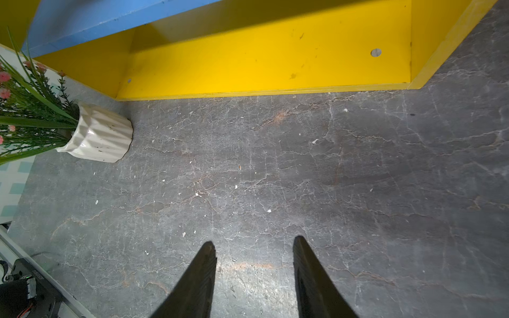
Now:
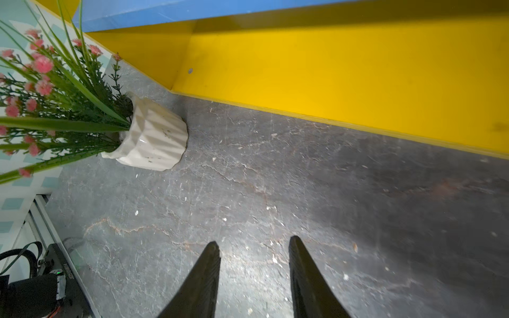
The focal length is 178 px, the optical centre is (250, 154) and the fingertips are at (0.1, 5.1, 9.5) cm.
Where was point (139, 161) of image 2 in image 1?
[90, 151]
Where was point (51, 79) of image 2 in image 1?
[9, 86]
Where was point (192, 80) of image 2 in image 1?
[131, 87]
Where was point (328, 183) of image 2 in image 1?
[224, 134]
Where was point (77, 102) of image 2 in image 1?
[30, 103]
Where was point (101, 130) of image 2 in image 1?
[53, 127]
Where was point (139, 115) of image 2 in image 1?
[84, 114]
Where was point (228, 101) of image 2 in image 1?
[159, 97]
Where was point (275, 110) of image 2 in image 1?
[189, 95]
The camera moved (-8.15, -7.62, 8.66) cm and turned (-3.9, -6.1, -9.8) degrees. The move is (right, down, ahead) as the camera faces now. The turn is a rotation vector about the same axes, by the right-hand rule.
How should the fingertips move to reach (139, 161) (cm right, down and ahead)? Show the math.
In image 1: (90, 151)
Lens distortion: small
Without the rotation = (90, 151) rotated by (3.9, 6.1, 9.8) degrees = (124, 116)
Disparity in y = 116 − 161 = -45 px
Pixels from centre = 116 − 154 = -38 px
Depth = (focal length × move down − pixels from centre × move ahead) ÷ disparity = (178 × (-7.62) − (-38) × 8.66) ÷ (-45) = (-1356.36 − (-329.08)) ÷ (-45) = -1027.28 ÷ (-45) = 22.8 cm
Right of the camera = (x − centre x) × depth ÷ focal length = (139 − 250) × 22.8 ÷ 178 = -14.2 cm
Down from the camera = (y − centre y) × depth ÷ focal length = (161 − 154) × 22.8 ÷ 178 = 0.9 cm
Offset = (right, down, depth) − fingertips = (-14.2, 0.9, 22.8) − (0.1, 5.1, 9.5) = (-14.3, -4.2, 13.3) cm
If I closed now, would that point be between the fingertips? no
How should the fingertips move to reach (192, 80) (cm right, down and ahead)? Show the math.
In image 1: (131, 87)
Lens distortion: small
Without the rotation = (131, 87) rotated by (3.9, 6.1, 9.8) degrees = (167, 60)
Disparity in x = 167 − 192 = -25 px
Pixels from centre = 167 − 250 = -83 px
Depth = (focal length × move right − pixels from centre × move ahead) ÷ disparity = (178 × (-8.15) − (-83) × 8.66) ÷ (-25) = (-1450.7 − (-718.78)) ÷ (-25) = -731.92 ÷ (-25) = 29.3 cm
Right of the camera ≈ -9.5 cm
Down from the camera ≈ -11.1 cm
Offset = (right, down, depth) − fingertips = (-9.5, -11.1, 29.3) − (0.1, 5.1, 9.5) = (-9.6, -16.2, 19.8) cm
If I closed now, would that point be between the fingertips? no
